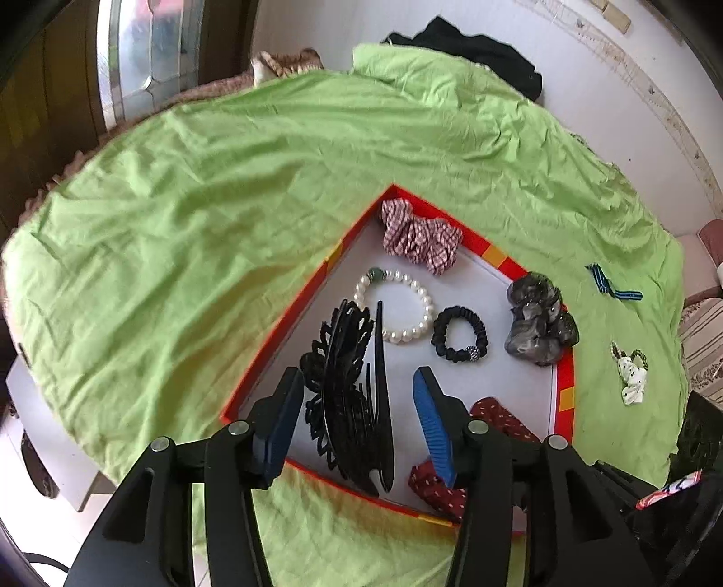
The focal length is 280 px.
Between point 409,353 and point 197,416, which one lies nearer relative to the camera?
point 197,416

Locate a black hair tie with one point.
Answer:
(457, 312)

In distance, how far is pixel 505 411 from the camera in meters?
0.175

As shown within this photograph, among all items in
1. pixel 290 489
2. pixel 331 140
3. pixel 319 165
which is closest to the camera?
pixel 290 489

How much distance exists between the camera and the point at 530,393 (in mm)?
220

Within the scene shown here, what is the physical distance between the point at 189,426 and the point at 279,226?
176 millimetres

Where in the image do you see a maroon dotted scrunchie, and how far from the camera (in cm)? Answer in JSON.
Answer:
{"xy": [497, 418], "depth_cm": 16.7}

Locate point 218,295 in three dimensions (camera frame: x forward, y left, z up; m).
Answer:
(0.171, 0.096, 0.004)

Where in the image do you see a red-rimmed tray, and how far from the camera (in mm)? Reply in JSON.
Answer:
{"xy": [280, 334], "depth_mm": 170}

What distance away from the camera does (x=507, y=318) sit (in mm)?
258

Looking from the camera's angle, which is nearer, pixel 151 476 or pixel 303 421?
pixel 151 476

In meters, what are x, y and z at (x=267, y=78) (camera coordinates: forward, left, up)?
(0.381, 0.175, 0.428)

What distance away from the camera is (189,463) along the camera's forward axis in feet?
0.209

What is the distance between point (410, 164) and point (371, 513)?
404 millimetres

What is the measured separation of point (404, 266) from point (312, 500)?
20.0 cm

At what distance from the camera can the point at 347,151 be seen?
31.8cm

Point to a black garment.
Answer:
[475,50]

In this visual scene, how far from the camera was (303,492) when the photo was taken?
13.1 cm

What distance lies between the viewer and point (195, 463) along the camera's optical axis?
6.5 centimetres

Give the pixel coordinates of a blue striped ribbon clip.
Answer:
(602, 284)

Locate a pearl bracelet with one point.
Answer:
(409, 337)

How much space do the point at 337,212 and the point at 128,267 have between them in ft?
0.654

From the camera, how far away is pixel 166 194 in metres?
0.191
